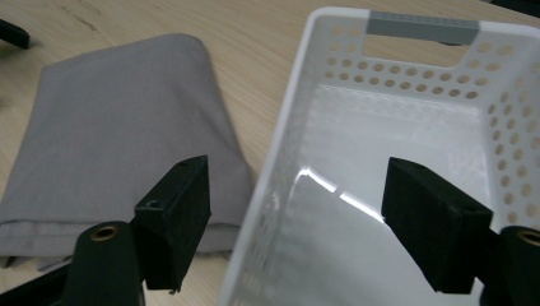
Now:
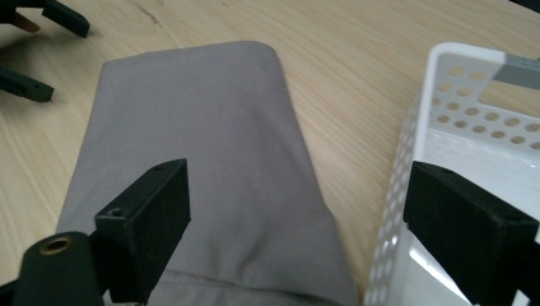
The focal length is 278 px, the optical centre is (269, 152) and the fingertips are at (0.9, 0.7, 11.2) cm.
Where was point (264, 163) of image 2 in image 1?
[183, 128]
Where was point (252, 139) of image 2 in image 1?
[173, 110]
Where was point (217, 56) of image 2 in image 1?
[144, 49]
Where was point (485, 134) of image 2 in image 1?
[379, 84]
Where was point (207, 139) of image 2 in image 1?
[134, 116]
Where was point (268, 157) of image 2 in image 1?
[187, 123]
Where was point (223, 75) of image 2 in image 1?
[149, 63]
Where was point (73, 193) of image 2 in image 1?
[14, 177]
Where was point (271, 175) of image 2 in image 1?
[190, 137]
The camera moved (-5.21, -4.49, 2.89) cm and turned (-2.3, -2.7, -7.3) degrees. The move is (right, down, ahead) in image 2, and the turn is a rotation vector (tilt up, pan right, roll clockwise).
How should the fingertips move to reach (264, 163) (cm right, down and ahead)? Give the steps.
Match in image 1: (183, 128)
Lens distortion: small
With the camera's turn undone = (183, 128) rotated by (2.3, 2.7, 7.3) degrees = (201, 107)
Parallax in x = 201 - 264 = -63 px
Pixels from centre = 201 - 269 = -68 px
Depth = (focal length · move right - pixels from centre · move ahead) / parallax = (278 · (-5.21) - (-68) · 2.89) / (-63) = (-1448.38 - (-196.52)) / (-63) = -1251.86 / (-63) = 19.9 cm
Right of the camera = (x - centre x) · depth / focal length = (264 - 269) · 19.9 / 278 = -0.4 cm
Down from the camera = (y - centre y) · depth / focal length = (163 - 152) · 19.9 / 278 = 0.8 cm
Offset = (right, down, depth) - fingertips = (-0.4, 0.8, 19.9) - (0.9, 0.7, 11.2) = (-1.3, 0.1, 8.7) cm
Is that point where the fingertips would close? no
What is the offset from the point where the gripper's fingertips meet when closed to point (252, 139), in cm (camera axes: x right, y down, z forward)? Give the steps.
Match in image 1: (173, 110)
Lens distortion: small
With the camera's turn undone = (173, 110) rotated by (2.3, 2.7, 7.3) degrees = (193, 88)
Parallax in x = 193 - 252 = -59 px
Pixels from centre = 193 - 269 = -76 px
Depth = (focal length · move right - pixels from centre · move ahead) / parallax = (278 · (-5.21) - (-76) · 2.89) / (-59) = (-1448.38 - (-219.64)) / (-59) = -1228.74 / (-59) = 20.8 cm
Right of the camera = (x - centre x) · depth / focal length = (252 - 269) · 20.8 / 278 = -1.3 cm
Down from the camera = (y - centre y) · depth / focal length = (139 - 152) · 20.8 / 278 = -1.0 cm
Offset = (right, down, depth) - fingertips = (-1.3, -1.0, 20.8) - (0.9, 0.7, 11.2) = (-2.2, -1.7, 9.6) cm
Is that point where the fingertips would close? no
